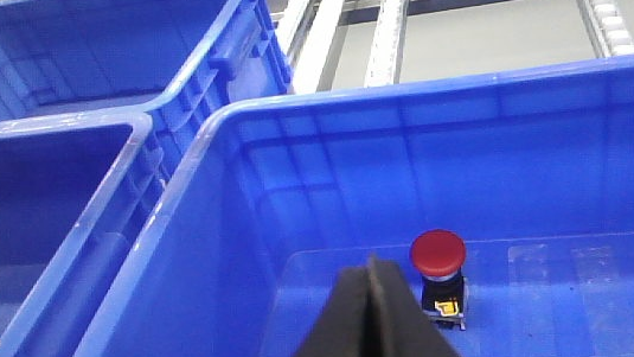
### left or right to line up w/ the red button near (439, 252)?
Right.

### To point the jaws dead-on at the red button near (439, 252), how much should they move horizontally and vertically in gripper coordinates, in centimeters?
5 centimeters right, 14 centimeters down.

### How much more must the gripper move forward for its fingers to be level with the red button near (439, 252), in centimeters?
Around 25 centimeters.

